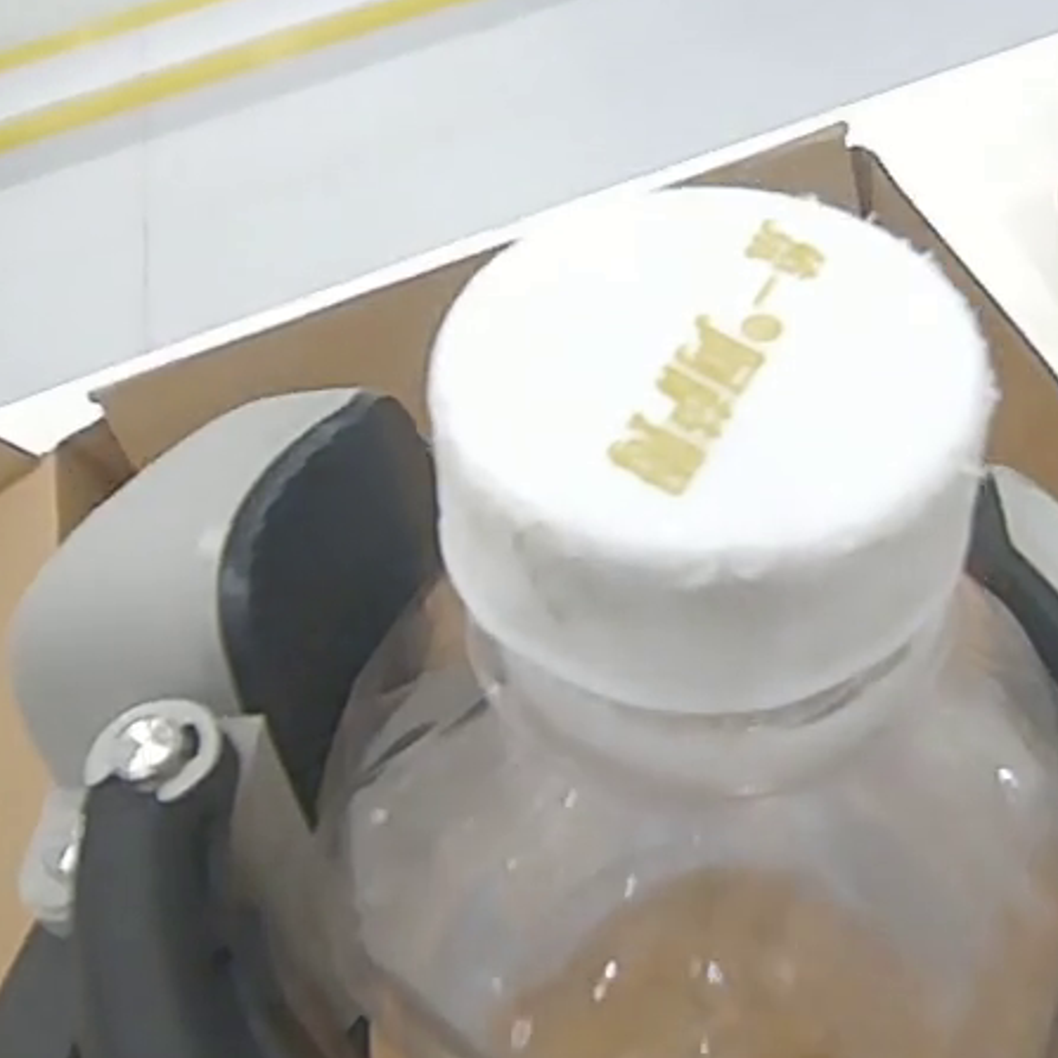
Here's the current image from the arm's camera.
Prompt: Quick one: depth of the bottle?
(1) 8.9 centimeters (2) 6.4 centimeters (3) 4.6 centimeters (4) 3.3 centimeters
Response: 1

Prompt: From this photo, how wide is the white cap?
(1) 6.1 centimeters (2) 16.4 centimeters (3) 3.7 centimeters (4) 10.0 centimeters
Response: 3

